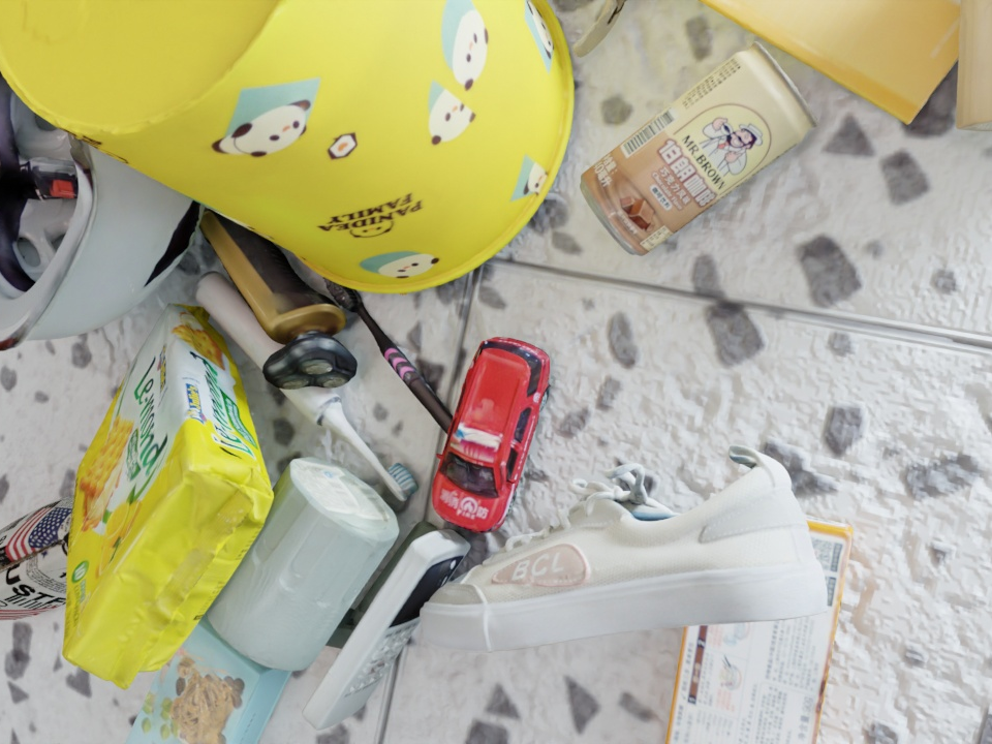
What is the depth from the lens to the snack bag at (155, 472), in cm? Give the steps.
Opposite edges: (226, 345), (63, 657)
True span across the line of sight ≈ 22.9 cm
Span in the image = √((226 - 63)² + (657 - 345)²) = 352 px
Focal length ≈ 950 px
Distance = focal length × true span / span in the image = 950 × 22.9 / 352 = 61.8 cm
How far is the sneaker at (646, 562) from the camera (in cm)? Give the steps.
Opposite edges: (419, 618), (823, 574)
True span across the line of sight ≈ 22.1 cm
Span in the image = √((823 - 419)² + (618 - 574)²) = 406 px
Distance = focal length × true span / span in the image = 950 × 22.1 / 406 = 51.7 cm
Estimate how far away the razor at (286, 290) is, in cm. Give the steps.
Opposite edges: (216, 213), (293, 389)
True span across the line of sight ≈ 13.0 cm
Span in the image = √((293 - 216)² + (389 - 213)²) = 192 px
Distance = focal length × true span / span in the image = 950 × 13.0 / 192 = 64.3 cm
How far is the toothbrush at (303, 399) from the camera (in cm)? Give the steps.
Opposite edges: (201, 280), (409, 497)
True span across the line of sight ≈ 20.6 cm
Span in the image = √((409 - 201)² + (497 - 280)²) = 301 px
Distance = focal length × true span / span in the image = 950 × 20.6 / 301 = 65.0 cm
